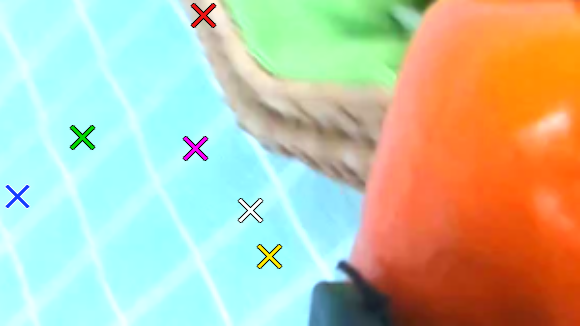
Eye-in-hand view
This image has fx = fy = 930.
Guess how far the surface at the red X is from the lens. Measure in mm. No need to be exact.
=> 249
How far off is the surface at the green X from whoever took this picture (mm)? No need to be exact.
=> 433
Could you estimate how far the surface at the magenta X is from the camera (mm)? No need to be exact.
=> 393
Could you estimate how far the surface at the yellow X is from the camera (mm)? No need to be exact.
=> 362
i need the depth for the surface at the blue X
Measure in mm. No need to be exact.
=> 449
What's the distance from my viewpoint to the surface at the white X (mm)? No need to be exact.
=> 371
